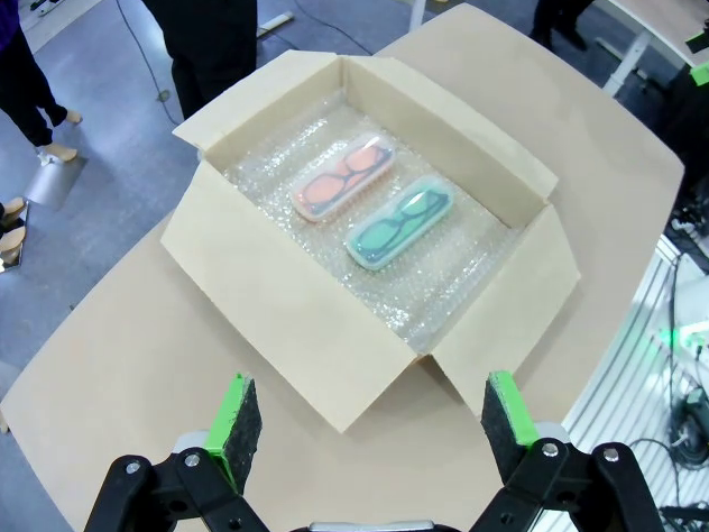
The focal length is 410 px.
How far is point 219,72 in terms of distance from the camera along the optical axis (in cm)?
93.8

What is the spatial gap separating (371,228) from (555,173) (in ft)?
1.08

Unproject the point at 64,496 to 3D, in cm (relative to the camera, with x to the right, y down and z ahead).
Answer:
(-39.6, 31.2, 38.6)

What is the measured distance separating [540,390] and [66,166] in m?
2.08

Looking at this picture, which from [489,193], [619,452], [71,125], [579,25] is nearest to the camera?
[619,452]

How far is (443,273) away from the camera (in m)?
0.52

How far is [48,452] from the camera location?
40.6 centimetres

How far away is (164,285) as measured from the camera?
50.4 cm

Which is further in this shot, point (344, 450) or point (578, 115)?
point (578, 115)

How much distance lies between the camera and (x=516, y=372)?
0.48m

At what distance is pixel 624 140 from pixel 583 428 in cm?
53.9

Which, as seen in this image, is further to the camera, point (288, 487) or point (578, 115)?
point (578, 115)

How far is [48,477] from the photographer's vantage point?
1.289ft

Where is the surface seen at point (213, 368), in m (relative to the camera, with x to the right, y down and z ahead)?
(-0.173, 0.126, 0.469)

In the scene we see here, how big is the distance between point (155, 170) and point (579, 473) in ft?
6.08

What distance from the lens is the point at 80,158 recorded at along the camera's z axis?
1606 mm

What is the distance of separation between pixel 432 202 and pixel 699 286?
61.3 centimetres

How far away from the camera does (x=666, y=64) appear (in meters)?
2.13

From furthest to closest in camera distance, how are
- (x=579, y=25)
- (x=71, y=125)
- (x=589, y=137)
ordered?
1. (x=579, y=25)
2. (x=71, y=125)
3. (x=589, y=137)

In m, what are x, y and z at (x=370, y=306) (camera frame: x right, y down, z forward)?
(0.020, 0.050, 0.495)

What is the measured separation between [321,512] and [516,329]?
31.1 centimetres

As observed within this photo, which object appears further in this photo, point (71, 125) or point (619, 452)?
point (71, 125)

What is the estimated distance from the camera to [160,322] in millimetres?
486
